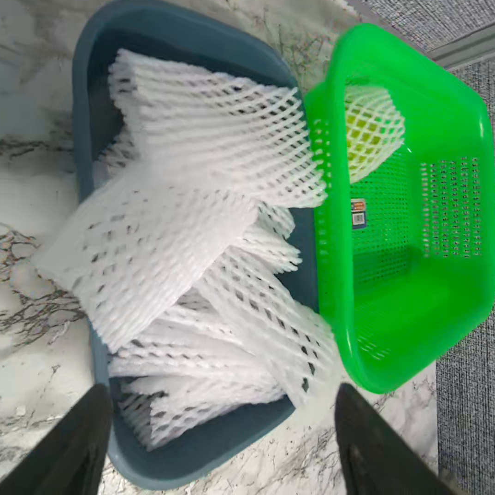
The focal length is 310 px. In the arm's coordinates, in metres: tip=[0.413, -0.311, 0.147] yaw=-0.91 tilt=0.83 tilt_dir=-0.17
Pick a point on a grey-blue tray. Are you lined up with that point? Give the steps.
Grey-blue tray: at (171, 459)
Going straight down, the gripper lands at: (123, 338)
Gap right in the image ≈ 0.025 m
Gap up in the image ≈ -0.062 m
Image right, in the arm's axes = (cos(yaw), sin(yaw)) = (cos(-0.91), sin(-0.91)) = (0.614, -0.790)
Image up, in the arm's axes = (-sin(yaw), cos(yaw)) = (0.790, 0.614)
Move = gap right × image right + gap up × image up = 0.025 × (0.614, -0.790) + (-0.062) × (0.790, 0.614) = (-0.034, -0.058) m
Goal = tip + move = (0.413, -0.311) + (-0.034, -0.058) = (0.379, -0.369) m
Length of the move = √((-0.034)² + (-0.058)²) = 0.067 m
Lined up (within 0.02 m)? 0.067 ≥ 0.02, so no
